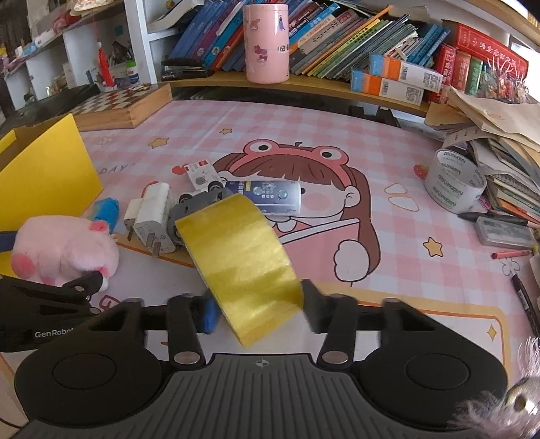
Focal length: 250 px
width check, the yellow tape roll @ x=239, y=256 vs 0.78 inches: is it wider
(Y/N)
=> Y
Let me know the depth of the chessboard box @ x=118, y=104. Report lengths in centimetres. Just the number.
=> 40.5
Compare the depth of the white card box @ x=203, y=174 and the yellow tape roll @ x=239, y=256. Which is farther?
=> white card box
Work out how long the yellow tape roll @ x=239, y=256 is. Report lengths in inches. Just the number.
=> 3.1
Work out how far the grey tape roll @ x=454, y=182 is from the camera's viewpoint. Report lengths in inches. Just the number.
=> 8.8
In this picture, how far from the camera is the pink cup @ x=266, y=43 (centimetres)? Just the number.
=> 36.6
